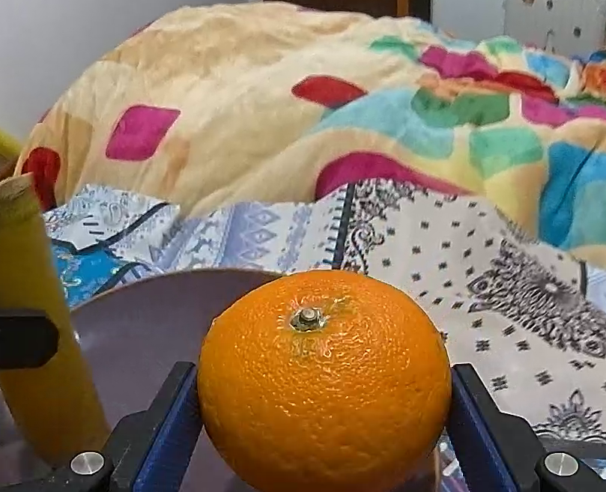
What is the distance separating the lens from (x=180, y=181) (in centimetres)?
45.9

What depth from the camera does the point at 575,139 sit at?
417mm

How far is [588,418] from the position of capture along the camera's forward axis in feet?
0.511

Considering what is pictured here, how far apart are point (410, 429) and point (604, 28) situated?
1.605 metres

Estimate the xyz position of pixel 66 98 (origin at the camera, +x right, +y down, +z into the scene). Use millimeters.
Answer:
(-367, -230, 626)

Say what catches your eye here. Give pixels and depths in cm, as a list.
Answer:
- stalk (27, 288): 12.2 cm
- orange (326, 386): 8.9 cm

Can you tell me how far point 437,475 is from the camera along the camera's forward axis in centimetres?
13.2

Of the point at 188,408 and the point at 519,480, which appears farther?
the point at 188,408

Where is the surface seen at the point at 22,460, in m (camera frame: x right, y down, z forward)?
(-0.121, 0.090, 0.156)

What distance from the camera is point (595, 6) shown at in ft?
3.669

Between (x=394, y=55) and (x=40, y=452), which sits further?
(x=394, y=55)

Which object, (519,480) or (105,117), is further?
(105,117)

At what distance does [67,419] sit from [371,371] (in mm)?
116

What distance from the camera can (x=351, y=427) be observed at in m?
0.086

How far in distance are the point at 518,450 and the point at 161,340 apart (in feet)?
0.574

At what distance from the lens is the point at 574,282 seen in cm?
30.7

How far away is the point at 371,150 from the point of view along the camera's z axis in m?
0.374

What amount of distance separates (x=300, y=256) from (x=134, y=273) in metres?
0.122
